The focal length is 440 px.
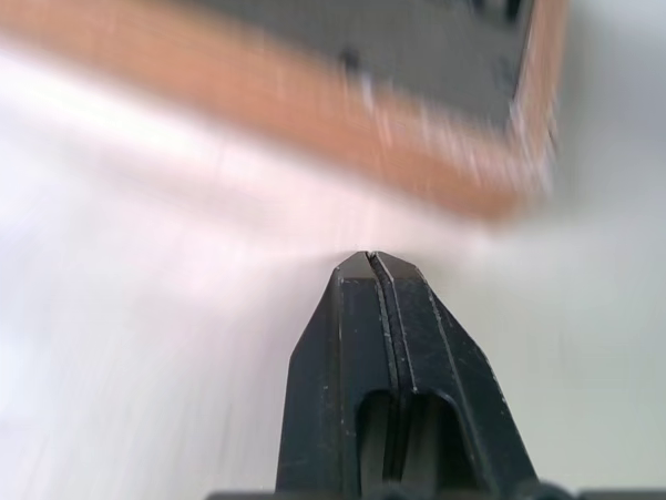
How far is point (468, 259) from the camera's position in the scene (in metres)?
0.106

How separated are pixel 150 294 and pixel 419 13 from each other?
0.085m

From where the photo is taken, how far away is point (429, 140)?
92 millimetres

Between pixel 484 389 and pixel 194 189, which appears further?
pixel 194 189

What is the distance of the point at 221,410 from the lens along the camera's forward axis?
8.9 centimetres

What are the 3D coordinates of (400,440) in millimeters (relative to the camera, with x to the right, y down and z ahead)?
(10, 27, 62)

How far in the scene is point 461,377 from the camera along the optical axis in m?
0.062

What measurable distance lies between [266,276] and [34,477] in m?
0.057

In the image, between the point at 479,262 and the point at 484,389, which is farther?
the point at 479,262

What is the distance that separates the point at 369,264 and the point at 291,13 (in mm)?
55

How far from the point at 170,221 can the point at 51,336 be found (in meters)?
0.033

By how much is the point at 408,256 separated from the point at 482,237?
19 millimetres

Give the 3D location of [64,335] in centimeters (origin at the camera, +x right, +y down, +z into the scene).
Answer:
(-5.5, 1.7, 8.9)

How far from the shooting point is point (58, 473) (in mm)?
81

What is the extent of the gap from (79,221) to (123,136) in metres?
0.022

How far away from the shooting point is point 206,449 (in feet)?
0.282

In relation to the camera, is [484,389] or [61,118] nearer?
[484,389]

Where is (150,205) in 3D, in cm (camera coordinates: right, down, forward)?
(-4.2, -1.0, 10.0)

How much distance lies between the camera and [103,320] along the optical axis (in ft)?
0.301

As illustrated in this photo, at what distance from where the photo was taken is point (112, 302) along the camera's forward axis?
0.307ft

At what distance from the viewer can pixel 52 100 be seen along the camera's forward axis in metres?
0.103
